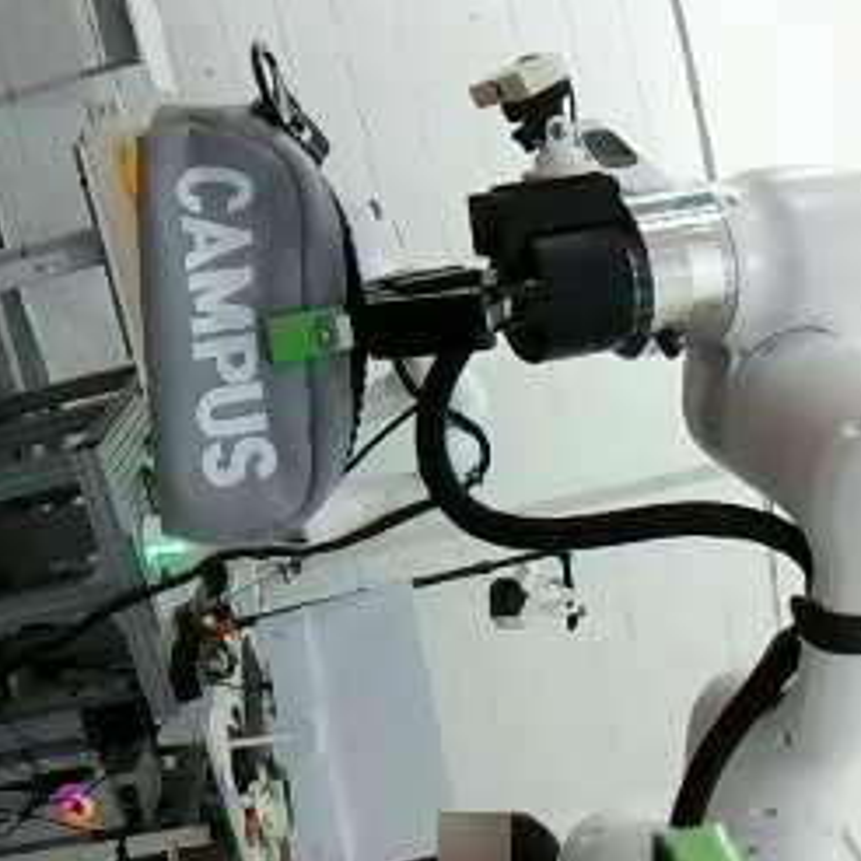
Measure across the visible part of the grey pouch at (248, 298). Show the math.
True span ~ 20.4 cm
Opposite edges: (242, 111), (256, 545)
Span in pixels = sqrt((256 - 242)**2 + (545 - 111)**2) = 434 px
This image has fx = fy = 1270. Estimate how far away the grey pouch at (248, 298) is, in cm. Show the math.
Distance from the camera = focal length * true span / span in pixels = 1270 * 20.4 / 434 = 59.7 cm
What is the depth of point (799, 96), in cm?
351.7
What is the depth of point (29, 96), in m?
3.359
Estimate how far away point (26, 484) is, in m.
2.534
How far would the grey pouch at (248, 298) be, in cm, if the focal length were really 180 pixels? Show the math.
Distance from the camera = focal length * true span / span in pixels = 180 * 20.4 / 434 = 8.5 cm
